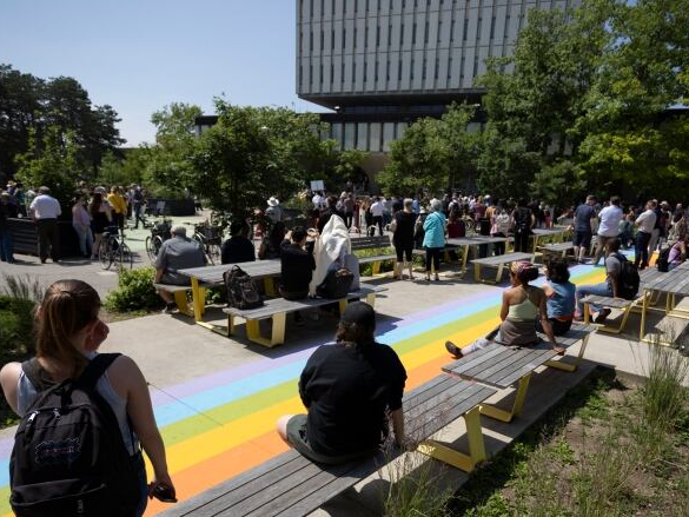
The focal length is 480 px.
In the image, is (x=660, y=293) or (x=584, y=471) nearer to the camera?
(x=584, y=471)

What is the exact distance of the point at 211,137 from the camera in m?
9.81

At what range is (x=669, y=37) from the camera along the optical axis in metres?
24.5

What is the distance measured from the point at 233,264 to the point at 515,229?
30.4ft

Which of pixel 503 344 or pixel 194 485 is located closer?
pixel 194 485

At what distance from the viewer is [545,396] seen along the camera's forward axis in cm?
502

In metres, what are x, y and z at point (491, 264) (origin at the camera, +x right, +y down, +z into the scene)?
(3.33, 0.13, 10.88)

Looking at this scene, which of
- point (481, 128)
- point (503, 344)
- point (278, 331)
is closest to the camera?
point (503, 344)

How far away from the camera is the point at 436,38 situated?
48.4 meters

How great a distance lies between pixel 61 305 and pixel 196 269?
595cm

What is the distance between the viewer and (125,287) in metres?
7.76

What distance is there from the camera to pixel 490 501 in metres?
3.43

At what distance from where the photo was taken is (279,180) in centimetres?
1051

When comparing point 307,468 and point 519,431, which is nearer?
point 307,468

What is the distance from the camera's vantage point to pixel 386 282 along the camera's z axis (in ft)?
35.1

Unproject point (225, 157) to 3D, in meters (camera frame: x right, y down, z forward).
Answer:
(-2.50, -2.12, 9.92)

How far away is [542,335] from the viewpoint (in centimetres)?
541

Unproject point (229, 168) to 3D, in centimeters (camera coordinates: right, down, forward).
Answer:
(-246, -190, 1007)

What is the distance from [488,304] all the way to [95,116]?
65197 mm

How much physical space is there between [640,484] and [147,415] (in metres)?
3.61

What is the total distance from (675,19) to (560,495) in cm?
2948

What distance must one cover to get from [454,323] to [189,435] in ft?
16.1

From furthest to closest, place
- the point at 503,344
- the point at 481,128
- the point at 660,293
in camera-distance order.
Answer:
the point at 481,128 > the point at 660,293 > the point at 503,344
